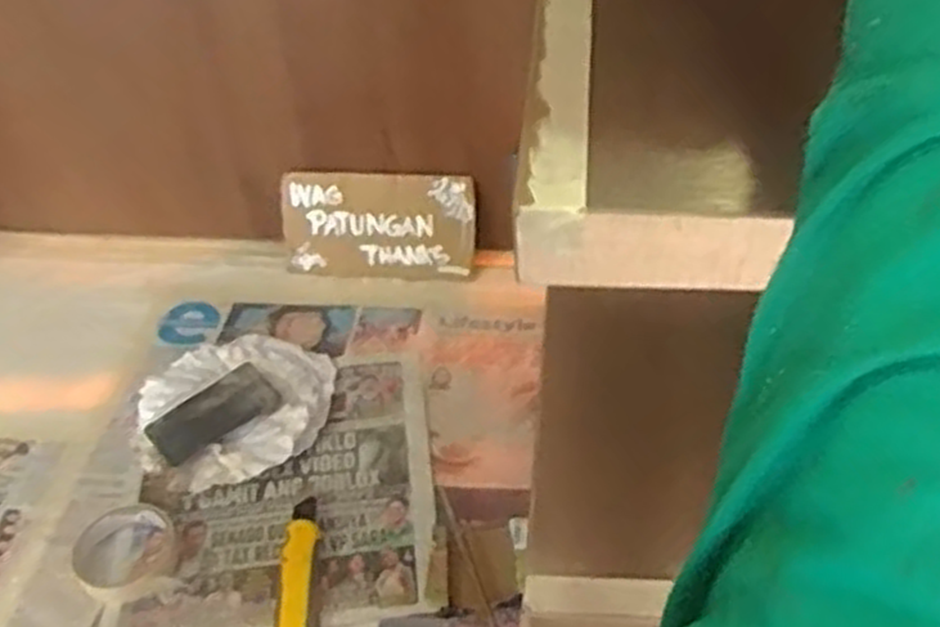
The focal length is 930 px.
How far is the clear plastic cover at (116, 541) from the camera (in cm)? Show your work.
Endpoints: (74, 546), (169, 546)
Real size ≈ 8.5 cm
Apparent size = 169 - 74 = 95 px
Depth = focal length * real size / apparent size = 930 * 8.5 / 95 = 83.2 cm
